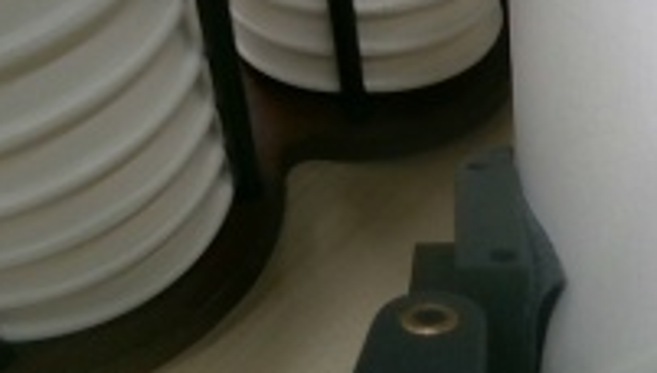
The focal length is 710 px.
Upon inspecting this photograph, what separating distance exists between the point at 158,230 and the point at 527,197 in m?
0.095

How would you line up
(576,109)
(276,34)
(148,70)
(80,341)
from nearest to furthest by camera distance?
(576,109) < (148,70) < (80,341) < (276,34)

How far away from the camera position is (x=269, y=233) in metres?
0.190

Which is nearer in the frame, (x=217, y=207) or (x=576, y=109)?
(x=576, y=109)

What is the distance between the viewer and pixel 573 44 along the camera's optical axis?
0.281 feet

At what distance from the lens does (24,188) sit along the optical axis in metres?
0.137

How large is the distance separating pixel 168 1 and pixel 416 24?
2.65 inches

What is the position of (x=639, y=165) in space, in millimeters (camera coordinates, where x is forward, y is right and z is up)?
(71, 33, 2)

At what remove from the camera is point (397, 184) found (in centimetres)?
20.2

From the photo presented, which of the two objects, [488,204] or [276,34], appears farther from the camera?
[276,34]

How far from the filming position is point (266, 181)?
0.633ft

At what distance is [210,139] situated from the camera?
172 millimetres

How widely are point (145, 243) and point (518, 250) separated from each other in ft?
0.335

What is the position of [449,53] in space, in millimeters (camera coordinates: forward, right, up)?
(195, 34, 37)

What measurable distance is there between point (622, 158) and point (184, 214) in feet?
0.374

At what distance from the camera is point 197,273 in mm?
177

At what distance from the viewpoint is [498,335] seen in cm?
7.7

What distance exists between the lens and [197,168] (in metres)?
0.170

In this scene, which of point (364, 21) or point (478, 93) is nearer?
point (364, 21)

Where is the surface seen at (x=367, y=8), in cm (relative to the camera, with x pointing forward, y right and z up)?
(17.7, 1.0, 4.4)

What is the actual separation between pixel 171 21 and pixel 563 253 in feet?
0.308

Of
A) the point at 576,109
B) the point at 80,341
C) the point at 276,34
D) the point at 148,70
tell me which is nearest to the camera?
the point at 576,109

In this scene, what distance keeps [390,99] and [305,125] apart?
0.082ft
